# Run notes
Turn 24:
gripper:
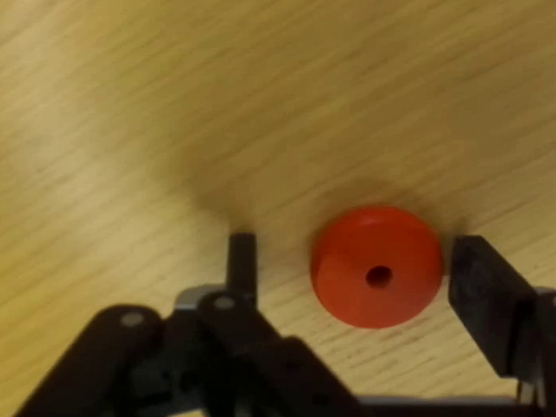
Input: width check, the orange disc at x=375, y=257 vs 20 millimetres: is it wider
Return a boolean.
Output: True
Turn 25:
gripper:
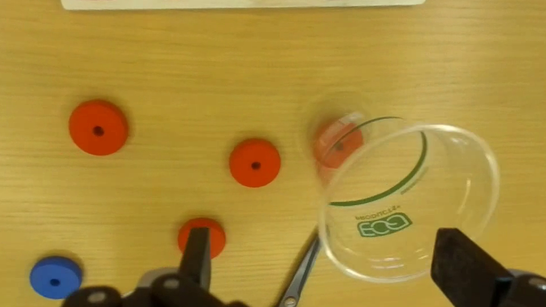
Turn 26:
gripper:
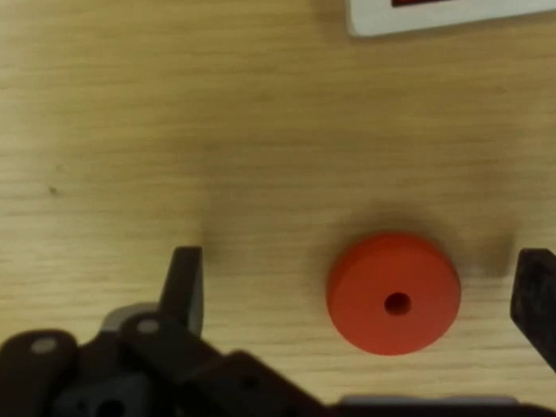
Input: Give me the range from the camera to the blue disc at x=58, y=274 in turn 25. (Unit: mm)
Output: 326
